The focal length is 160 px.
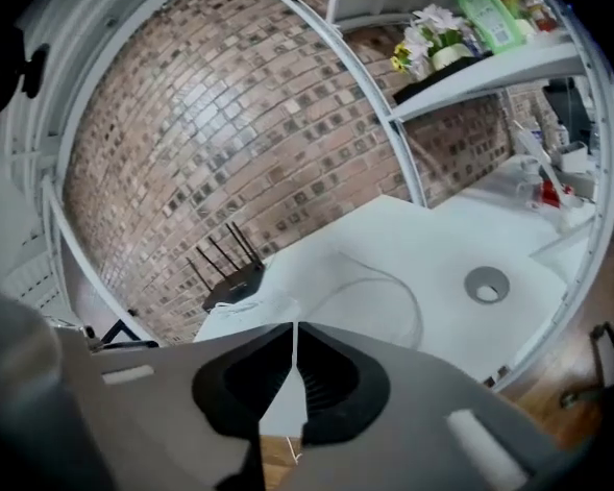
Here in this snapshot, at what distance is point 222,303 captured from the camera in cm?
40.3

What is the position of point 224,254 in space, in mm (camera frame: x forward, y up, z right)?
(600, -39, -340)

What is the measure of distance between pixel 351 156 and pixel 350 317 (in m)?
0.53

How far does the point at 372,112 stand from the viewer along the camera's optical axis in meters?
0.45

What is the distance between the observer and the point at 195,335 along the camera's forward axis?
0.97m

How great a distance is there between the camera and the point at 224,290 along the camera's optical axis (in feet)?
1.65

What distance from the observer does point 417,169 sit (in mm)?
526

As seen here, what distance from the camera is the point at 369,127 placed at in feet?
1.55

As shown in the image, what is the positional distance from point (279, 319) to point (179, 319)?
1.14m

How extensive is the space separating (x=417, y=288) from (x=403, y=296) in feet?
0.08

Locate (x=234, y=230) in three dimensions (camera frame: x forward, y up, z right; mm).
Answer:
(629, 63, -311)

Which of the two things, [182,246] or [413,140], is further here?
[182,246]

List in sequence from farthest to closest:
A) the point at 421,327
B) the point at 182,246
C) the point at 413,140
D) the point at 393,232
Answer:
the point at 182,246 → the point at 413,140 → the point at 393,232 → the point at 421,327

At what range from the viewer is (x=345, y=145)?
0.50 metres

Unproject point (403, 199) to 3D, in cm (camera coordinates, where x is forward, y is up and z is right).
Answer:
(58.0, 18.8, 39.9)

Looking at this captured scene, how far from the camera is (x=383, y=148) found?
19.82 inches

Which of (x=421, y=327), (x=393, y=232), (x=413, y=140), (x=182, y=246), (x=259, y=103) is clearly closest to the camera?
(x=421, y=327)

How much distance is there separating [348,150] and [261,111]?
1.134 feet

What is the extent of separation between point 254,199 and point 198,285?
1.962ft

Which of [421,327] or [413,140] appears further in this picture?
[413,140]

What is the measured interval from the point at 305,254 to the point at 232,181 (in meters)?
0.40

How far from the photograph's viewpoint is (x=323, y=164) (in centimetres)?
53.2
